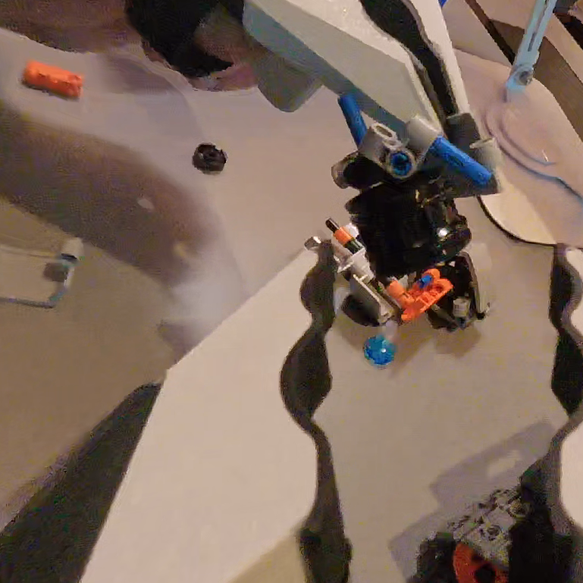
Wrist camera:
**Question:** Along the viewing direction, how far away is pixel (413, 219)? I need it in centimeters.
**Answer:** around 16.9cm

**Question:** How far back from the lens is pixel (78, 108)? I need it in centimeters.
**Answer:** around 33.6cm

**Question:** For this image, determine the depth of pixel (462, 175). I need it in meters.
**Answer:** around 0.164m

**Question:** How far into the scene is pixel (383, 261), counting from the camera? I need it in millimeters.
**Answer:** around 178mm

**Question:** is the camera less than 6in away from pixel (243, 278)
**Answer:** no

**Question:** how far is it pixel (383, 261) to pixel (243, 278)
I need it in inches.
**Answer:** around 5.2in

